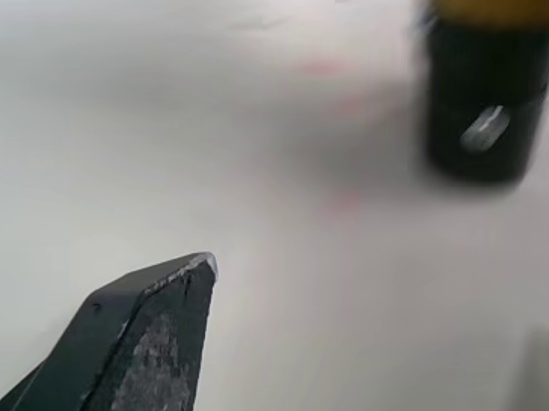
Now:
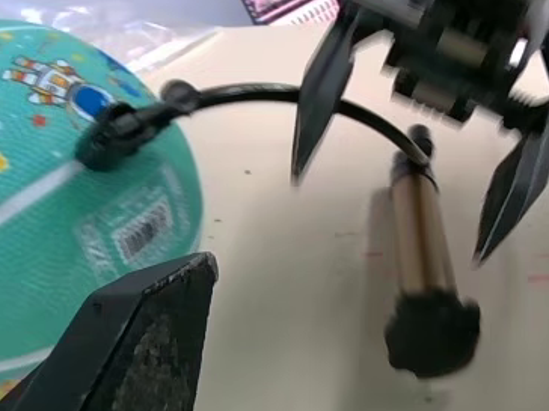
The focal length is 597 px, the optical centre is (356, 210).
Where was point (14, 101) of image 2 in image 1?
out of view
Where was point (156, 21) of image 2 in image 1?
out of view
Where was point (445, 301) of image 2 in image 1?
moved
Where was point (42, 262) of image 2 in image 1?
out of view
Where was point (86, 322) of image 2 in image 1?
on the gripper
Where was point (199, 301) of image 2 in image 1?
on the gripper
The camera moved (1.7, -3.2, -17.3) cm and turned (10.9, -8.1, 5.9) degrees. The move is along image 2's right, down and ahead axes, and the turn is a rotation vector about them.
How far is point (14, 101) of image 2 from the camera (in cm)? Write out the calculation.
In image 1: out of view, so can't triangulate
Depth ~ 21.5 cm
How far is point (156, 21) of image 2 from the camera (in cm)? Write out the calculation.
In image 1: out of view, so can't triangulate
Depth ~ 71.4 cm
